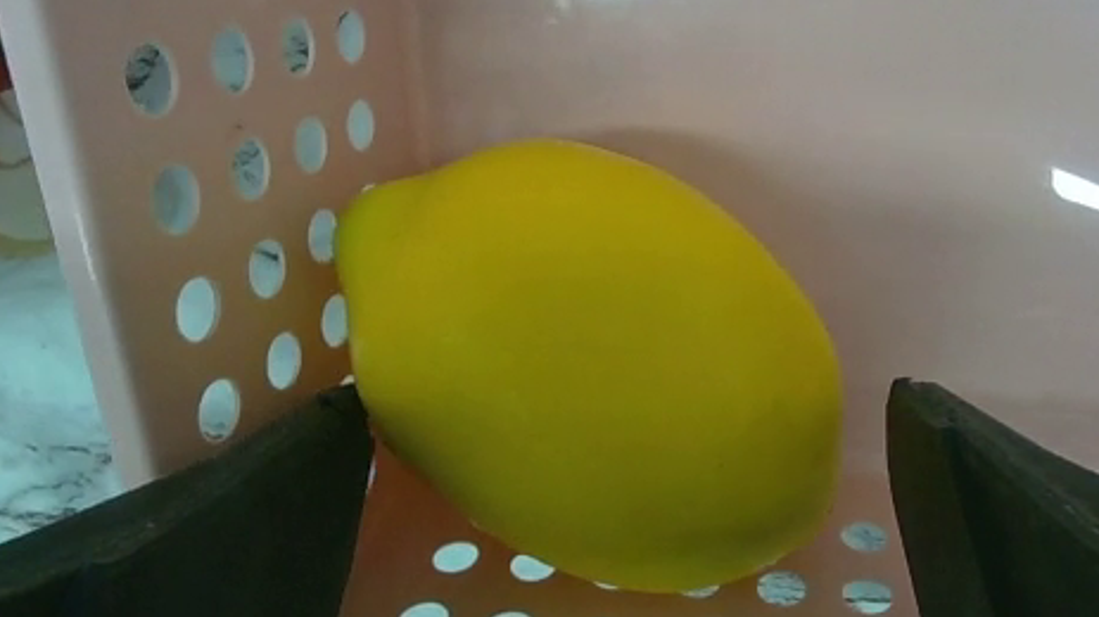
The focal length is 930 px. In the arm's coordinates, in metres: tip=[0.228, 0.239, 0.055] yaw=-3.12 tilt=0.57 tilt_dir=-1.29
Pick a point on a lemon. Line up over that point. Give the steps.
Lemon: pixel (585, 352)
Where the gripper would land: (633, 408)
Error right in the image ≈ -0.002 m
Error up in the image ≈ 0.019 m
Image right, in the arm's axes = (cos(yaw), sin(yaw)) = (cos(-3.12), sin(-3.12)) = (-1.000, -0.022)
Image up, in the arm's axes = (-sin(yaw), cos(yaw)) = (0.022, -1.000)
Move = error right × image right + error up × image up = -0.002 × (-1.000, -0.022) + 0.019 × (0.022, -1.000) = (0.002, -0.019) m
New position = tip + move = (0.228, 0.239) + (0.002, -0.019) = (0.230, 0.220) m
Distance to move = √(0.002² + (-0.019)²) = 0.019 m
Lined up already (within 0.02 m)? 0.019 < 0.02, so yes
